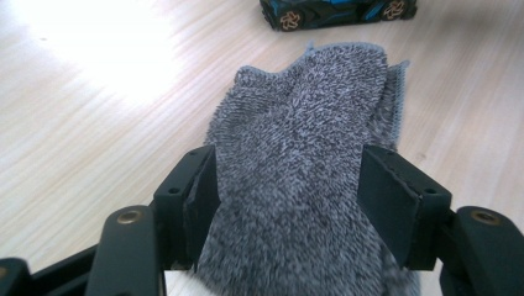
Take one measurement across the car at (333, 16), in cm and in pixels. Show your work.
Actual span ~ 13.4 cm
Edges: (265, 16), (414, 16)
Span in the image = 414 - 265 = 149 px
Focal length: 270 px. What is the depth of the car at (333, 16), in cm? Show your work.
Distance = focal length * actual span / span in the image = 270 * 13.4 / 149 = 24.3 cm
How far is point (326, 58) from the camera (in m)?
0.20
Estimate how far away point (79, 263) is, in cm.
6.1
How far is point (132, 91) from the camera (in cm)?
20.8
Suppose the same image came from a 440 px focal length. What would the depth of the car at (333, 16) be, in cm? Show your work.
Distance = focal length * actual span / span in the image = 440 * 13.4 / 149 = 39.6 cm
